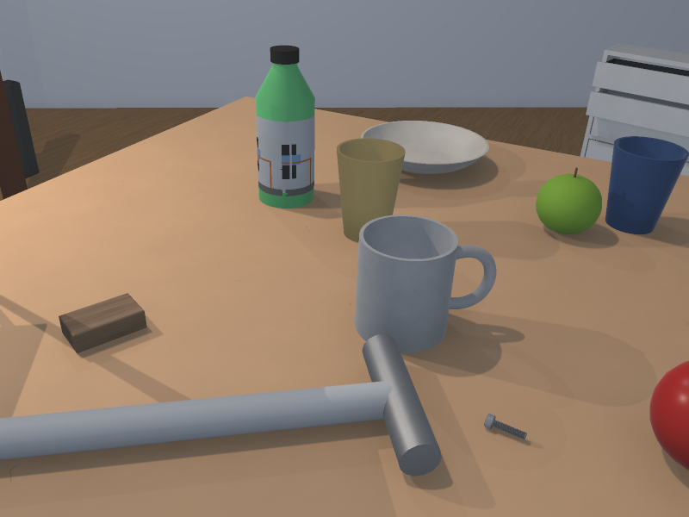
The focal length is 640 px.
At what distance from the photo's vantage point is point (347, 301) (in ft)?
1.838

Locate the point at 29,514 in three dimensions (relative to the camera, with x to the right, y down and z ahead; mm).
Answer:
(-177, 144, 362)

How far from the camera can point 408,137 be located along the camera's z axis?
2.957ft

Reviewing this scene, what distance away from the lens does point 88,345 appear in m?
0.489

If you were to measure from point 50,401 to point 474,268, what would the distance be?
1.252 ft

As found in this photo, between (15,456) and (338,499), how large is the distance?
19.6 centimetres

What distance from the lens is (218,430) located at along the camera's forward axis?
1.325 feet

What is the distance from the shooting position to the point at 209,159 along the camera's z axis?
0.837m

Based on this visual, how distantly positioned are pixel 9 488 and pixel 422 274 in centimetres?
29.5

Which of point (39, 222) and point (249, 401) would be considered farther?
point (39, 222)

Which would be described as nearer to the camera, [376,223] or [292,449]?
[292,449]

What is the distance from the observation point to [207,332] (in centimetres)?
51.5

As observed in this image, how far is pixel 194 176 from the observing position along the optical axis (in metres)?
0.789

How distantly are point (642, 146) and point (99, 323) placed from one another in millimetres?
581

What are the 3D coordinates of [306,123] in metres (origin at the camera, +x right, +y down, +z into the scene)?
(-0.041, -0.143, 0.680)

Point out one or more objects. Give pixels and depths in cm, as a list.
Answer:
- cup (368,181): 61.0 cm
- bolt (503,426): 42.6 cm
- bowl (431,145): 89.4 cm

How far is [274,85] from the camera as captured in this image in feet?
2.170
